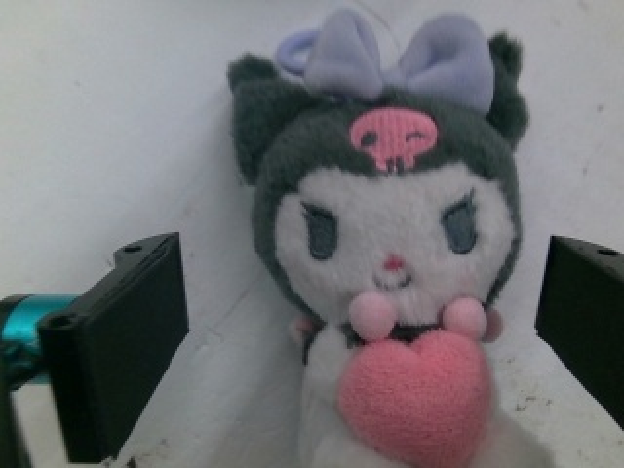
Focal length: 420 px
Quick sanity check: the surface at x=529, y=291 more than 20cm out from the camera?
no
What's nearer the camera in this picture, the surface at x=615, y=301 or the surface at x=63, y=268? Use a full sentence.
Depth-wise, of the surface at x=615, y=301 and the surface at x=63, y=268, the nearer is the surface at x=615, y=301.
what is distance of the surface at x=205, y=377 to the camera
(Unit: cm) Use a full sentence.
The picture puts the surface at x=205, y=377 at a depth of 12.5cm.
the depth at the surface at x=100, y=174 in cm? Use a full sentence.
The range from the camera to the surface at x=100, y=174 is 13.7cm.
